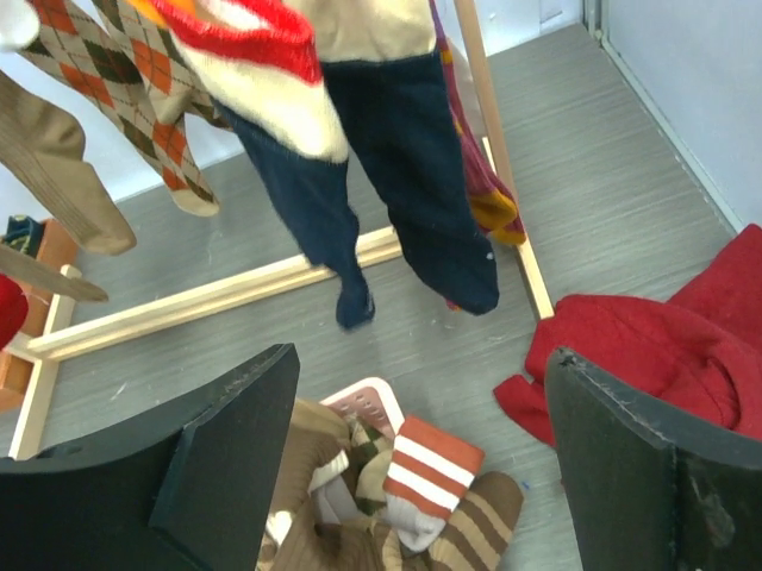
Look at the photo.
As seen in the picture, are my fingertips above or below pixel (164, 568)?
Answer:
above
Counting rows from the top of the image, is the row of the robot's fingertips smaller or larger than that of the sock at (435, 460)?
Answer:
smaller
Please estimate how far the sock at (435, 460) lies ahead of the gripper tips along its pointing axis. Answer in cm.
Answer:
6.0 cm
